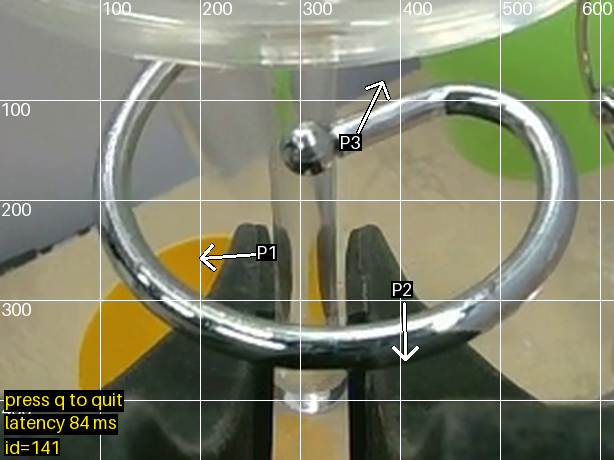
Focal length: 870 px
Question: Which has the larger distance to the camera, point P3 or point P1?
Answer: Point P3.

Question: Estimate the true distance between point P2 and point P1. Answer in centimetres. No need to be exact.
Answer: Roughly 25 cm.

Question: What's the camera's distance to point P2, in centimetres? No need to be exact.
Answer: Roughly 8 cm.

